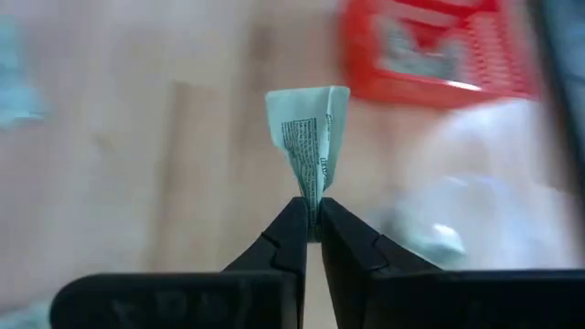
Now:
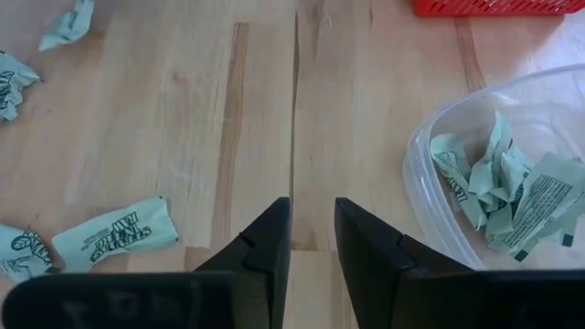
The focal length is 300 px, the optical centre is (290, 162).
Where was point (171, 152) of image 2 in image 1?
[89, 229]
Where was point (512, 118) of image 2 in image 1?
[418, 201]
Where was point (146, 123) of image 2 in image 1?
[59, 193]
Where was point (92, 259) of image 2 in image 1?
out of view
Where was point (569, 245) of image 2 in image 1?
hidden
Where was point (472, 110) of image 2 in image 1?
[389, 192]
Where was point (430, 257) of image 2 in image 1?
on the gripper
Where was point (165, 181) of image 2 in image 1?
[80, 265]
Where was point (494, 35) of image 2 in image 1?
[411, 123]
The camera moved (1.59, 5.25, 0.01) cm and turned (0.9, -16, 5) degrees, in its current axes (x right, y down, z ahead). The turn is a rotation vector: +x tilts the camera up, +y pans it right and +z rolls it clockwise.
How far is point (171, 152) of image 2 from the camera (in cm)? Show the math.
In image 1: (89, 229)
Lens distortion: small
Without the rotation = (89, 229) rotated by (-0.9, 16, -5) degrees = (199, 237)
Disparity in y = 237 − 152 = 85 px
Pixels from centre = 237 − 162 = 75 px
Depth = (focal length × move down − pixels from centre × move ahead) ÷ disparity = (300 × 5.25 − 75 × 0.01) ÷ 85 = (1575 − 0.75) ÷ 85 = 1574.25 ÷ 85 = 18.5 cm
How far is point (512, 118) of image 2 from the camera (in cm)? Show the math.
In image 1: (418, 201)
Lens distortion: small
Without the rotation = (418, 201) rotated by (-0.9, 16, -5) degrees = (538, 196)
Disparity in y = 196 − 118 = 78 px
Pixels from centre = 196 − 162 = 34 px
Depth = (focal length × move down − pixels from centre × move ahead) ÷ disparity = (300 × 5.25 − 34 × 0.01) ÷ 78 = (1575 − 0.34) ÷ 78 = 1574.66 ÷ 78 = 20.2 cm
